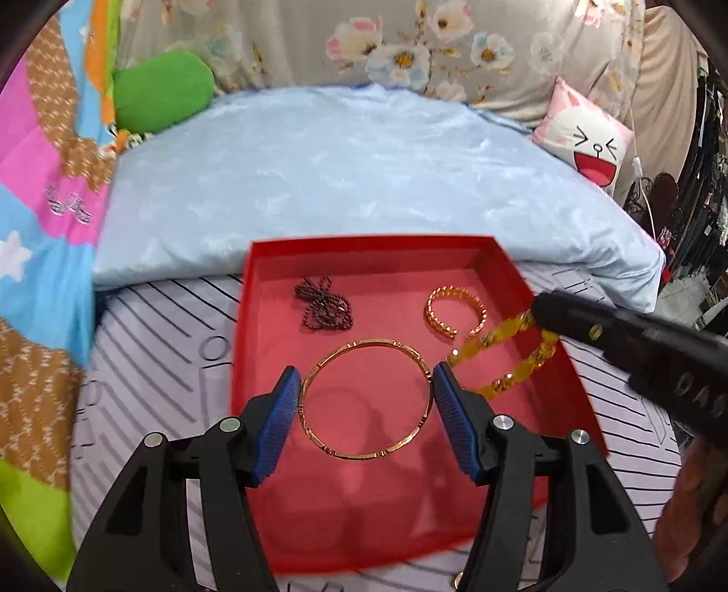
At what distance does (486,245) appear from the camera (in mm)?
272

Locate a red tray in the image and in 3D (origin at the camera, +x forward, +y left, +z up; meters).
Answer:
(576, 374), at (0.163, -0.163, -0.060)

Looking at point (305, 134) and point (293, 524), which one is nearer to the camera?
point (293, 524)

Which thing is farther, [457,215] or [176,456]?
[457,215]

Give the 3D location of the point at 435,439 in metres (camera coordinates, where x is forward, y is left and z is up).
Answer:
(0.178, -0.051, -0.103)

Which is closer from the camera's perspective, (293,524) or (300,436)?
(293,524)

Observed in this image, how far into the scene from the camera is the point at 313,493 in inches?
5.76

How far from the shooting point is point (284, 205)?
0.287m

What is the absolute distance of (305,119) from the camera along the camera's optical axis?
516 millimetres

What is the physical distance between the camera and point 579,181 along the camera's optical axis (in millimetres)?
602

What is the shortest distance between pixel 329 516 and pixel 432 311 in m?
0.187

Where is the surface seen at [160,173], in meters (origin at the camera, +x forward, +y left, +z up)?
(0.326, 0.323, 0.194)

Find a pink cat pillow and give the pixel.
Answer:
(587, 141)

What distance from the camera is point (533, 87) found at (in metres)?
0.697

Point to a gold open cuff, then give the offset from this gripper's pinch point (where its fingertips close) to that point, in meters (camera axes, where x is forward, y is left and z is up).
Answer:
(455, 311), offset (0.126, -0.087, 0.020)

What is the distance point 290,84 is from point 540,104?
938 mm

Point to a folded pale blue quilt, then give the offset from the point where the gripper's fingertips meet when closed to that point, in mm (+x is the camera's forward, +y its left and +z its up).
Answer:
(341, 173), offset (216, 29, 197)

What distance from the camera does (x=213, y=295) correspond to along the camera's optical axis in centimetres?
24.2

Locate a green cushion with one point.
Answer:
(164,89)

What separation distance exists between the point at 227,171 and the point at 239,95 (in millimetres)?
599

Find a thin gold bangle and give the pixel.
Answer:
(366, 400)

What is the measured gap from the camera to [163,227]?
0.240 meters
